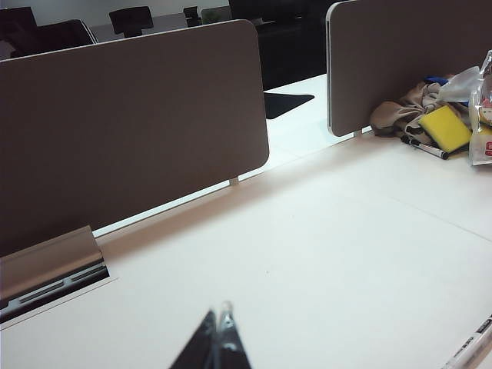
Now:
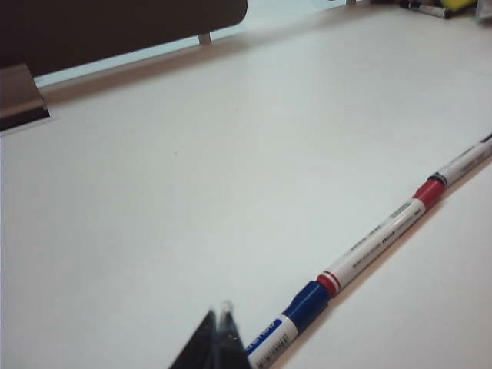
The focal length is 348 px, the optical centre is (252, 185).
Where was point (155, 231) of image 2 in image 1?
out of view
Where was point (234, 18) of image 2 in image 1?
[258, 163]
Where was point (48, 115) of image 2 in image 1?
[107, 275]
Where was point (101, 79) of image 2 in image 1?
[149, 228]
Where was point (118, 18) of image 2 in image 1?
[164, 178]
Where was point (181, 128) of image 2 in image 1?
[223, 294]
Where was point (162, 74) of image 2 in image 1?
[200, 223]
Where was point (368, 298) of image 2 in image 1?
out of view
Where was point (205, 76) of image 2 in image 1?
[238, 227]
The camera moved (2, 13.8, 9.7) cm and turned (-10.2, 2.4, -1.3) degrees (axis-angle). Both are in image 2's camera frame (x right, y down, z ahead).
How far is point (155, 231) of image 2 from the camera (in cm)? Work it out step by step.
Match in image 1: out of view, so can't triangulate
Estimated depth ≈ 29.6 cm
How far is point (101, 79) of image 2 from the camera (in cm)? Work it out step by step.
Match in image 1: (149, 228)
Lens distortion: small
Corrected for the turn = (149, 228) rotated by (10.2, -2.4, 1.3) degrees = (133, 163)
Disparity in y = 163 - 79 = 84 px
Pixels from centre = 163 - 185 = -22 px
Depth = (focal length × move down - pixels from centre × move ahead) / disparity = (348 × 13.8 - (-22) × 9.7) / 84 = (4802.4 - (-213.4)) / 84 = 5015.8 / 84 = 59.7 cm
